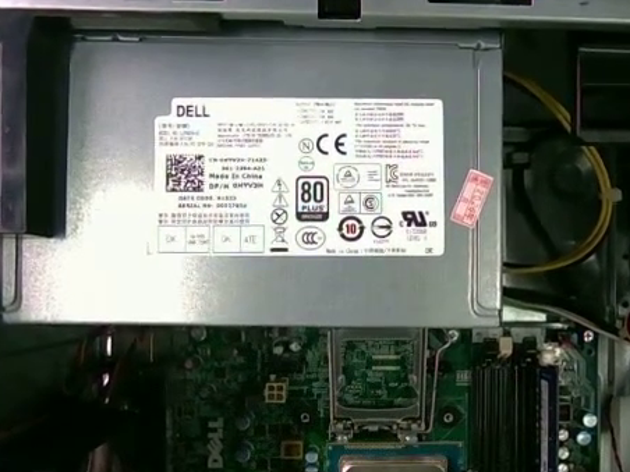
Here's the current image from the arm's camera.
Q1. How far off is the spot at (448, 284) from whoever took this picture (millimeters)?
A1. I'd estimate 146 mm.

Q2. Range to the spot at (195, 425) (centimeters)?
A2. 28.6 cm from the camera.

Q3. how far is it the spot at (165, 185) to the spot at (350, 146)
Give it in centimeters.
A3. The distance is about 5.1 cm.

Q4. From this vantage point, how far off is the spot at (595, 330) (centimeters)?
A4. I'd say 27.0 cm.

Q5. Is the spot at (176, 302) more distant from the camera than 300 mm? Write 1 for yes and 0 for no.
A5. 0

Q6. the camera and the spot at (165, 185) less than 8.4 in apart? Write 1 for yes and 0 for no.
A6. 1

